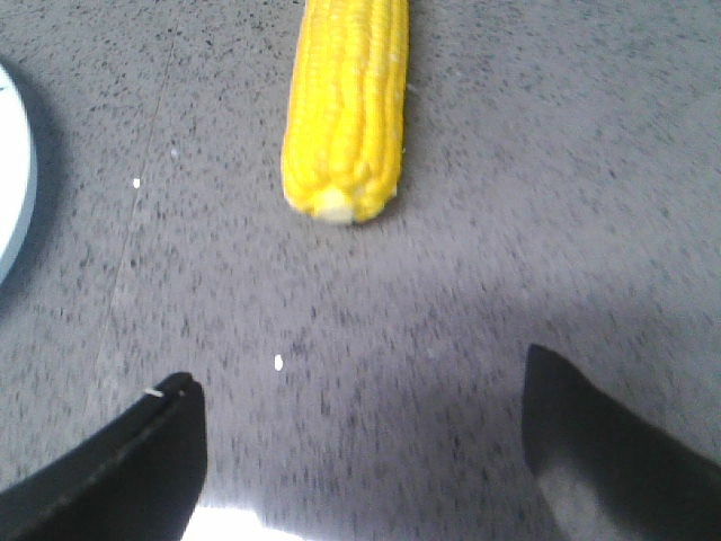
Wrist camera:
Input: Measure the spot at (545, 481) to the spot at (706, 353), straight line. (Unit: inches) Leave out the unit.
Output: 6.1
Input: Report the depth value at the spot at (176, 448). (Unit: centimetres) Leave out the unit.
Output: 10.0
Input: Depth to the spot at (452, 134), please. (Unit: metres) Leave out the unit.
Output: 0.261
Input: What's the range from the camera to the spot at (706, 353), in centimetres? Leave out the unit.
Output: 22.4
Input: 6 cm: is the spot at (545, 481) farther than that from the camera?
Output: yes
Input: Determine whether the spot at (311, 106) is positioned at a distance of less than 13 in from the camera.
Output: yes
